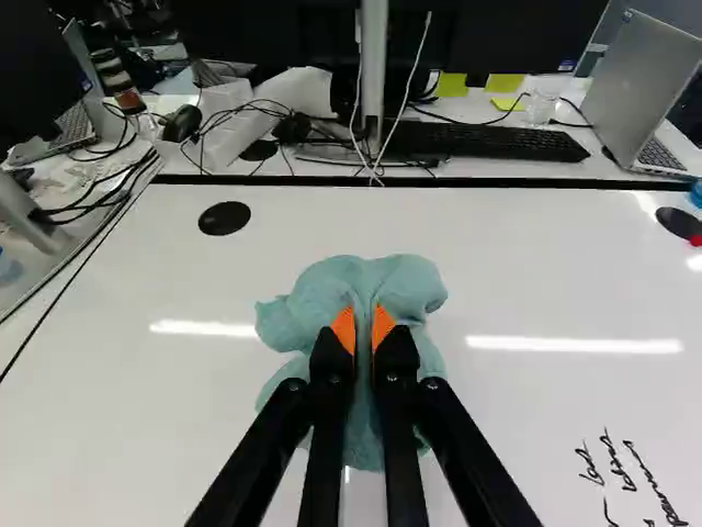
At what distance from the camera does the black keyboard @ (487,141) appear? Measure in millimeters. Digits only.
559

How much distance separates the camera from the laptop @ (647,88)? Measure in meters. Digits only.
0.480

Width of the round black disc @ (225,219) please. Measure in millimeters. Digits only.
92

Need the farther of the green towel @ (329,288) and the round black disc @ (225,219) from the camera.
round black disc

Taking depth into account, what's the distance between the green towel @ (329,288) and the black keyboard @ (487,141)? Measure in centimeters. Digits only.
54.8

